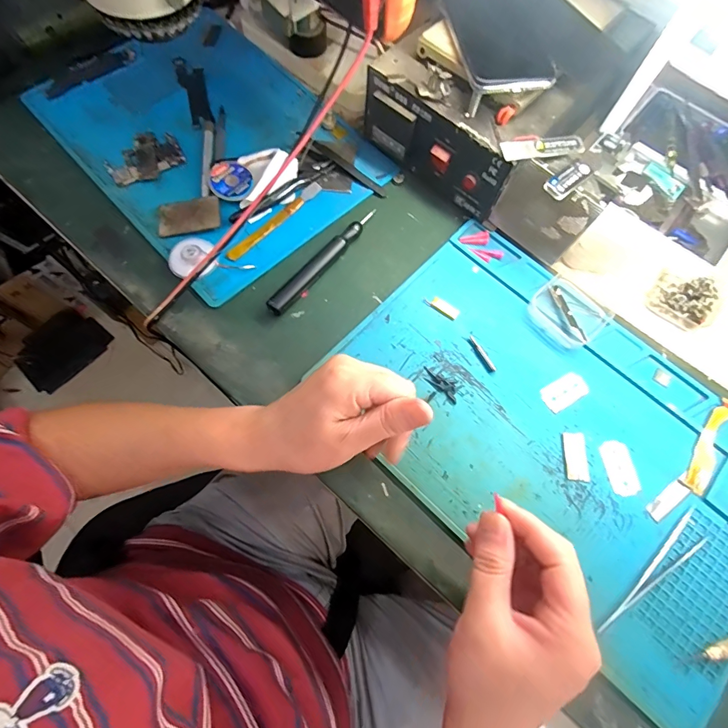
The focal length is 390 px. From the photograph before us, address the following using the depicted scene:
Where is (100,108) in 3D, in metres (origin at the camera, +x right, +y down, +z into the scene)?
(-0.290, -0.281, 0.432)

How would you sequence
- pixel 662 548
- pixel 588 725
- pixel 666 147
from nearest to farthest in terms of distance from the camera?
pixel 588 725 → pixel 662 548 → pixel 666 147

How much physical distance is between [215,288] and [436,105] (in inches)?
10.00

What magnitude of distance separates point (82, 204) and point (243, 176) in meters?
0.157

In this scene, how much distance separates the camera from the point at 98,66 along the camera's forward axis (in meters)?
0.463

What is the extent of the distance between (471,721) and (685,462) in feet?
0.881

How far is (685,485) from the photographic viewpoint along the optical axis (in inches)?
12.81

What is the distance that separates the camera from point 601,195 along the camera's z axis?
32.4 cm

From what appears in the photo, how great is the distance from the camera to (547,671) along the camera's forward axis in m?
0.202

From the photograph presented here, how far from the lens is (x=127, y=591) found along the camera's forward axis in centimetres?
28.9

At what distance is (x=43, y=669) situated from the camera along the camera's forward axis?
7.51 inches

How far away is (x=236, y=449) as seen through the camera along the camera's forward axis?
0.869 ft

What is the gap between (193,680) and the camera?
25.7cm

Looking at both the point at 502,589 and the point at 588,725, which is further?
the point at 588,725

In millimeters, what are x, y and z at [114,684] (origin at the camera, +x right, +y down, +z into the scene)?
(-135, 174, 214)

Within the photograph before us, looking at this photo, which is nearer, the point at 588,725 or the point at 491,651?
the point at 491,651

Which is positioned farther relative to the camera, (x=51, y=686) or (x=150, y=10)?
(x=150, y=10)

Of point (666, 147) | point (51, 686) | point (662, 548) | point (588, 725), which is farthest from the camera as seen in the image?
point (666, 147)

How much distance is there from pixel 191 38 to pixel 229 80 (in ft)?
0.221

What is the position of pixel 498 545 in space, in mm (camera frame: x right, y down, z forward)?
(78, 104, 227)

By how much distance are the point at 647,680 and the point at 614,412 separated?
193mm

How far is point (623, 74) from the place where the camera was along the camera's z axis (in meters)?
0.404
